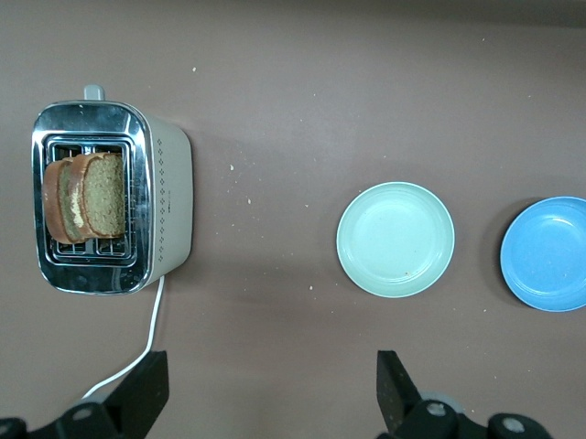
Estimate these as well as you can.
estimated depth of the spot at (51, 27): 60 centimeters
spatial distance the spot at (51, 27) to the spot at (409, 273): 75 centimeters
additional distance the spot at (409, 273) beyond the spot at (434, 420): 52 centimeters
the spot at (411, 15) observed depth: 58 centimeters
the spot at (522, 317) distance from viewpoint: 63 centimeters
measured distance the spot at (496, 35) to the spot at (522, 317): 49 centimeters
